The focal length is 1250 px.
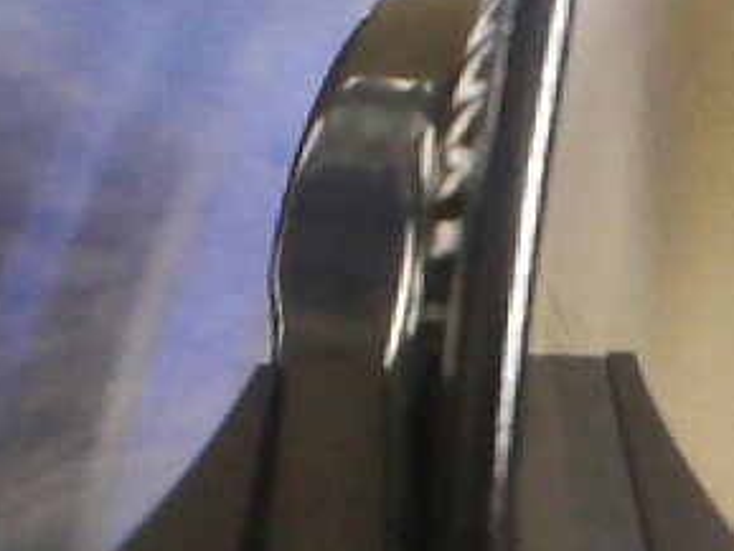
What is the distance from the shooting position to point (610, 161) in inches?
7.86

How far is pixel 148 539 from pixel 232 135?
211 millimetres

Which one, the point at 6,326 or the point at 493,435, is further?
the point at 6,326

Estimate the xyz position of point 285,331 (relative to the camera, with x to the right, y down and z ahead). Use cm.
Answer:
(-0.7, 0.5, 10.8)

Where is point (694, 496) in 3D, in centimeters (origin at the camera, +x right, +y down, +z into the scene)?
(2.3, 1.6, 9.0)

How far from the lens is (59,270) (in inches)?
9.72

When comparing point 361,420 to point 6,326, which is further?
point 6,326

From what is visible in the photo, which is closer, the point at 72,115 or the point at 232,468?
the point at 232,468

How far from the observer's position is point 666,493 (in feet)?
0.294

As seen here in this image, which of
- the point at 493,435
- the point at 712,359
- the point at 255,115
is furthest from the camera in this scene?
the point at 255,115

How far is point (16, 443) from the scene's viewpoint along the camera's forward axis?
0.247 meters

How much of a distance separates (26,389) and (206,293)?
47 millimetres

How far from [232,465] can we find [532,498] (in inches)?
0.88

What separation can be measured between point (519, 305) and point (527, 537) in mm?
16

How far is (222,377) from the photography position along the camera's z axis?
0.925 ft

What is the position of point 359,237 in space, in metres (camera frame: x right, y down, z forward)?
(-0.001, -0.003, 0.106)

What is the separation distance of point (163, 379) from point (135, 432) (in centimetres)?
1.3

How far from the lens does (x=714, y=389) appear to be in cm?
23.9

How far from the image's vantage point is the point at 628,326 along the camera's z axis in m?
0.210

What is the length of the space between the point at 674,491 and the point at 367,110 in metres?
0.046

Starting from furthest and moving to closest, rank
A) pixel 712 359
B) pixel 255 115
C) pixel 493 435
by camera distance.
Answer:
pixel 255 115, pixel 712 359, pixel 493 435

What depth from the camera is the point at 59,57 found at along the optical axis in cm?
25.1

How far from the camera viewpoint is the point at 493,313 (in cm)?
9.1
